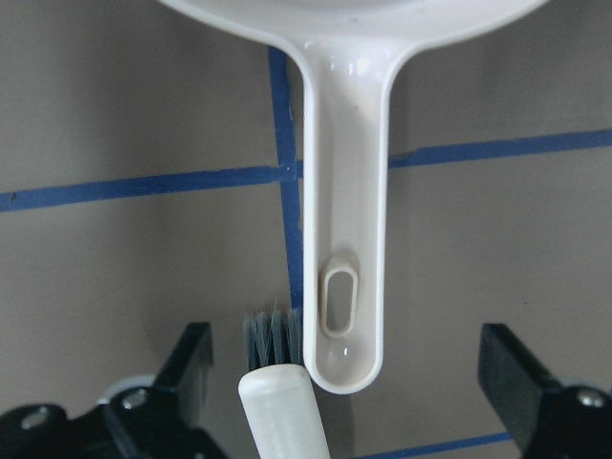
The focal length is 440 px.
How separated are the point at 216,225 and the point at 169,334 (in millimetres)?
72

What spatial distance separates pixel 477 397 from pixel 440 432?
0.120ft

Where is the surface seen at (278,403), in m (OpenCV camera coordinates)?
(-0.015, 0.086, 0.218)

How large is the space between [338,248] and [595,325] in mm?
191

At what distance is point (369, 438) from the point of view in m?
0.30

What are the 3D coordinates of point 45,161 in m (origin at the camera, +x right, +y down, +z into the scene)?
(-0.129, -0.033, 0.215)

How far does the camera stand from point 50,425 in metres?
0.09

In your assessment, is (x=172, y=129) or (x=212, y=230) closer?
(x=172, y=129)

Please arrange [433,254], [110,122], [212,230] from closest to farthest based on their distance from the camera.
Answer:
[110,122] < [212,230] < [433,254]

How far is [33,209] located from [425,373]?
24.8cm

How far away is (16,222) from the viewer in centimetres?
22.3

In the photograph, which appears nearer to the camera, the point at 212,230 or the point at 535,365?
the point at 535,365

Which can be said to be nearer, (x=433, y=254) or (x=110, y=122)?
(x=110, y=122)

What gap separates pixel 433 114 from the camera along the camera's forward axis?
0.23m

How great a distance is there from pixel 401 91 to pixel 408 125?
0.060 ft

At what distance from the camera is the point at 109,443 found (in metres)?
0.09

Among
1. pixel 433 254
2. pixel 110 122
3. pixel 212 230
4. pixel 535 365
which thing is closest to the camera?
pixel 535 365

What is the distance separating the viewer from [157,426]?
0.304 ft

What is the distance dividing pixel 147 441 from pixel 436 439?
27.4 centimetres

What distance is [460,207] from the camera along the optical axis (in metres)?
0.25

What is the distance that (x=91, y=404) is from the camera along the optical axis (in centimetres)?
26.4

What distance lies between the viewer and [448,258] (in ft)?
0.86

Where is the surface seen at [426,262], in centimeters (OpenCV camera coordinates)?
(6.9, 2.0, 26.2)
